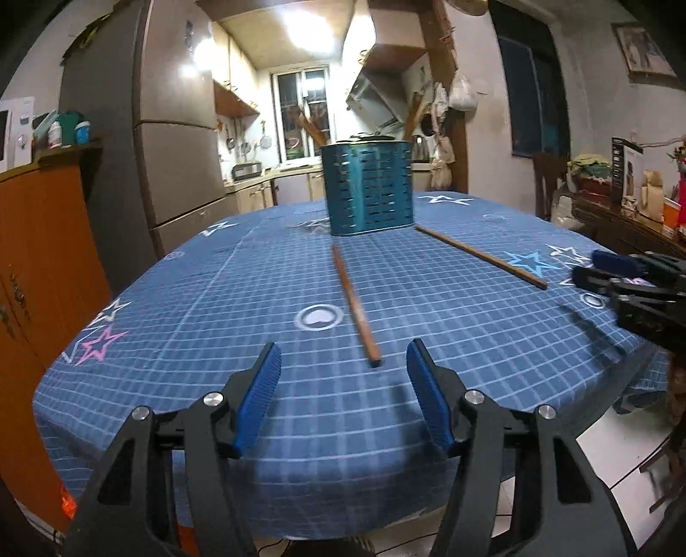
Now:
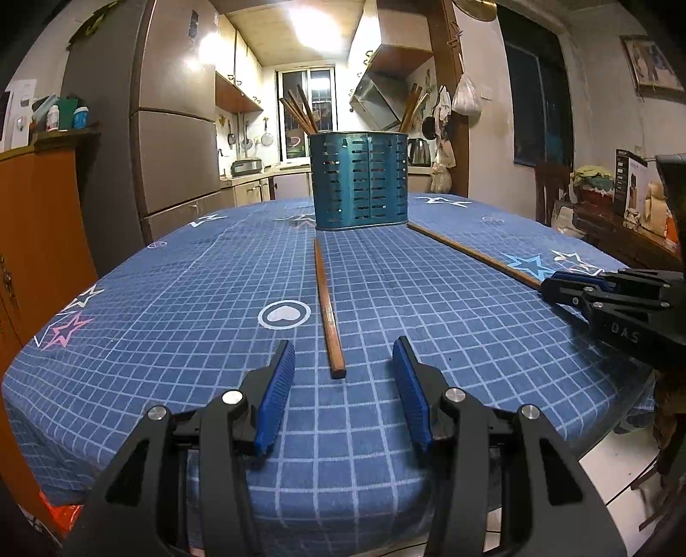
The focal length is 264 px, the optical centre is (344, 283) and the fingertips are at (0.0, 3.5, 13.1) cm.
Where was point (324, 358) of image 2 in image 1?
[362, 351]
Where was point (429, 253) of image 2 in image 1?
[438, 254]
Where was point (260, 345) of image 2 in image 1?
[304, 345]
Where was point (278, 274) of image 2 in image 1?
[305, 280]
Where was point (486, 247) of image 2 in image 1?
[488, 245]
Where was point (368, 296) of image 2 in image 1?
[390, 297]
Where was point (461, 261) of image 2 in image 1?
[467, 261]
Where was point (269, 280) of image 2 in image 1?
[298, 286]
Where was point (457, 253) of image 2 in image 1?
[463, 253]
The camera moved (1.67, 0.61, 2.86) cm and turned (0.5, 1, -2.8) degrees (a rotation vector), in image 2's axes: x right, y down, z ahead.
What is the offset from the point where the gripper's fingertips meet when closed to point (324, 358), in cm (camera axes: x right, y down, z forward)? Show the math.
Match in image 1: (362, 351)
Lens distortion: small
With the camera's turn undone = (362, 351) rotated by (-0.5, -1, 2.8) degrees = (354, 354)
Shift in x = 354 - 324 = 30 px
Pixels from centre = 354 - 344 = 10 px
Depth = (focal length × move right - pixels from centre × move ahead) / shift = (264 × 1.67 - 10 × 2.86) / 30 = (440.88 - 28.6) / 30 = 412.28 / 30 = 13.7 cm
Right of the camera = (x - centre x) × depth / focal length = (324 - 344) × 13.7 / 264 = -1.0 cm
Down from the camera = (y - centre y) × depth / focal length = (358 - 283) × 13.7 / 264 = 3.9 cm
From the fingertips = (right, down, depth) - fingertips = (-1.0, 3.9, 13.7) - (0.0, 3.5, 13.1) = (-1.0, 0.4, 0.6) cm
Between the fingers? yes
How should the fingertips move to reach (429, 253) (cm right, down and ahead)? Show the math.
Match in image 1: (438, 254)
Lens distortion: small
With the camera's turn undone = (438, 254) rotated by (-0.5, -1, 2.8) degrees = (434, 261)
Shift in y = 261 - 253 = 8 px, too small to triangulate
Depth ≈ 26.6 cm
Right of the camera ≈ 9.0 cm
Down from the camera ≈ -3.2 cm
From the fingertips = (right, down, depth) - fingertips = (9.0, -3.2, 26.6) - (0.0, 3.5, 13.1) = (9.0, -6.7, 13.5) cm
Between the fingers? no
